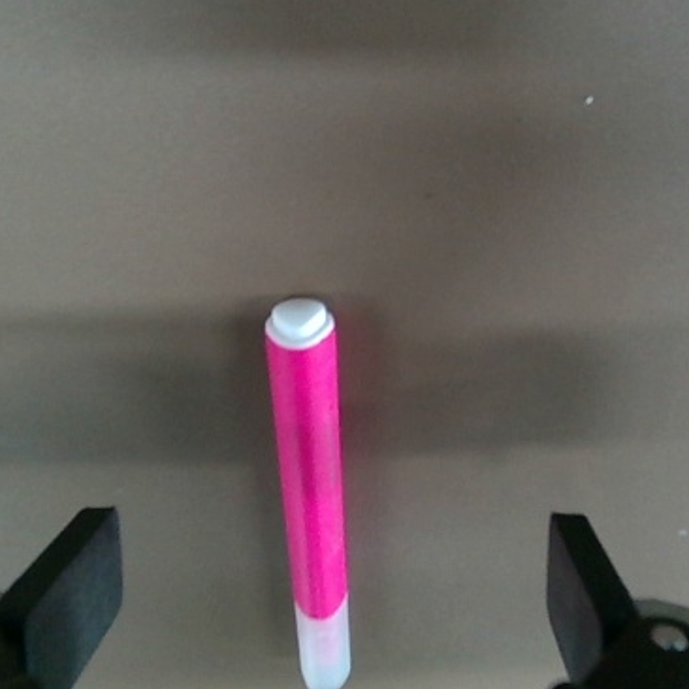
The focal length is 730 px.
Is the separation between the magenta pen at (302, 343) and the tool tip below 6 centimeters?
yes
